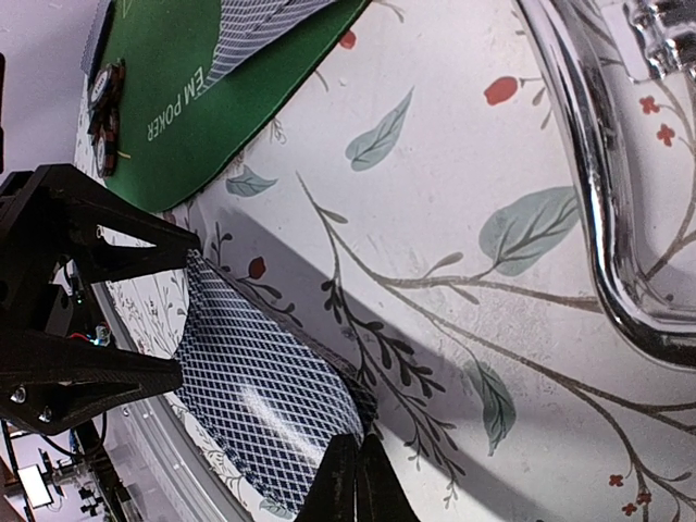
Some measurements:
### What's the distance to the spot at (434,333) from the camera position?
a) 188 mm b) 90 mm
b)

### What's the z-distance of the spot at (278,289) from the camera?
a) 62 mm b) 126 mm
b)

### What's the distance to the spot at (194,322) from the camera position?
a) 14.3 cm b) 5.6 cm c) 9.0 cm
a)

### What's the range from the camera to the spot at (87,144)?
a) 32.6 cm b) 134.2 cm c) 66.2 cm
a)

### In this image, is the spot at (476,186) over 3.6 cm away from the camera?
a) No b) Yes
b)

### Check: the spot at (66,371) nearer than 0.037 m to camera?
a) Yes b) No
b)

